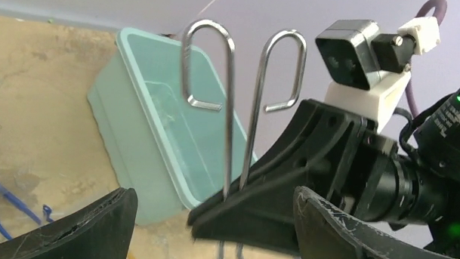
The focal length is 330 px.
How much approach distance remains between the fingertips and the teal bin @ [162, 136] in centimetres? -> 20.6 cm
Give the horizontal offset in the image from the fingertips to the teal bin. In centimetres, please. -> 8.0 cm left
